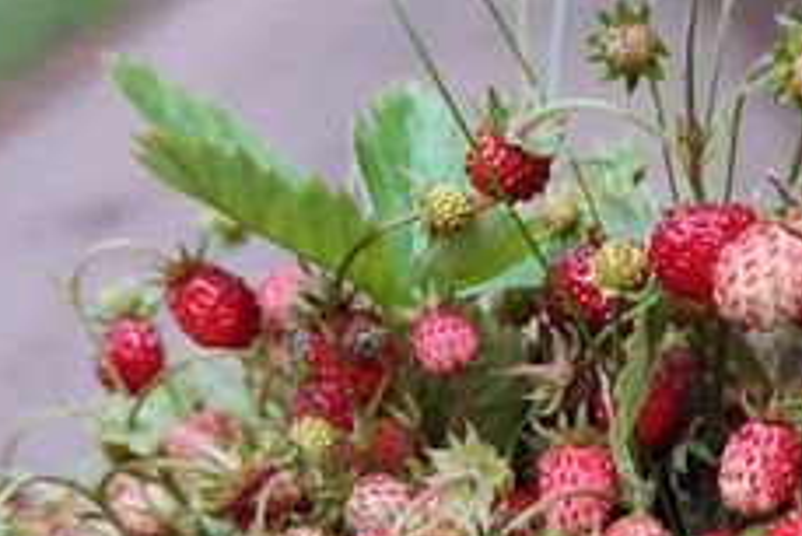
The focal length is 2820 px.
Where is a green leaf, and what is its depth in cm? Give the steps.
Position in the image: (250, 180)
Edge pixels: (110, 64), (397, 285)
Size in pixels = sqrt((397 - 110)^2 + (285 - 64)^2) = 362 px
True size ≈ 3.5 cm
Depth = focal length * true size / size in pixels = 2820 * 3.5 / 362 = 27.3 cm
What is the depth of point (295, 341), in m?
0.296
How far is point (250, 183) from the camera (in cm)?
27.1
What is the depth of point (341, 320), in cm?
28.8
